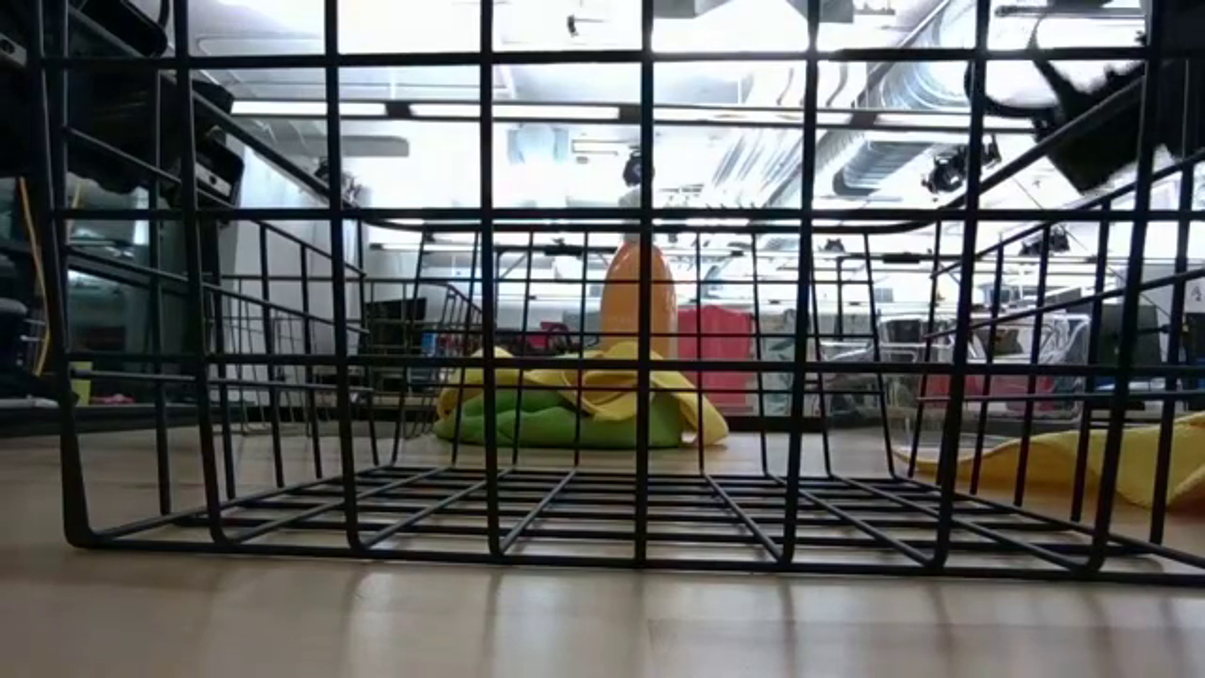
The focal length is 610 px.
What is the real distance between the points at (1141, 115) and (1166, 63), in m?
0.076
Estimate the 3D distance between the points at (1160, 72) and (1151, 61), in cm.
0.7
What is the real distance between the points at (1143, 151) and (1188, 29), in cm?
11.1
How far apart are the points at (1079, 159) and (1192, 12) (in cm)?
9.0
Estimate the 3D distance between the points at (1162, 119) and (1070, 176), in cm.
4.5
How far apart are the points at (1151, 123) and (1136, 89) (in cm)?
2.2
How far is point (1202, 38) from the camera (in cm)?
23.8
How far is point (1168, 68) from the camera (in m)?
0.244
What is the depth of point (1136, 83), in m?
0.307
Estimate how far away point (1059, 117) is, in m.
0.334
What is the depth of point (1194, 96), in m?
0.290
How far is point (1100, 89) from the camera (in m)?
0.322
